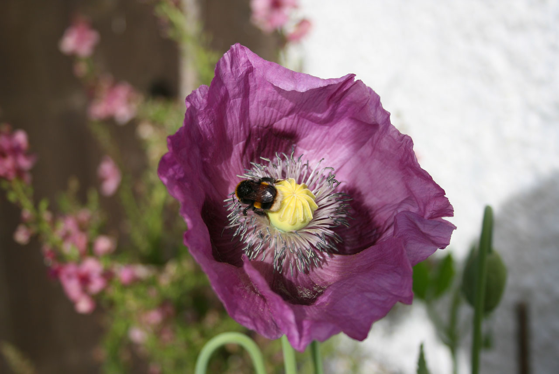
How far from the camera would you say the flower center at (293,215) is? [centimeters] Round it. I'd say 18cm.
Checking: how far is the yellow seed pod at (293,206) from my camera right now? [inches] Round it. Somewhere near 7in.
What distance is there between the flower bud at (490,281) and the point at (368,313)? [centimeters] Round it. Approximately 6cm.
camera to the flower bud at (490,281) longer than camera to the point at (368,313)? Yes.
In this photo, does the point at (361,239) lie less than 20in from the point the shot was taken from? Yes.
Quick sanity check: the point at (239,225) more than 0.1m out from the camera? Yes.
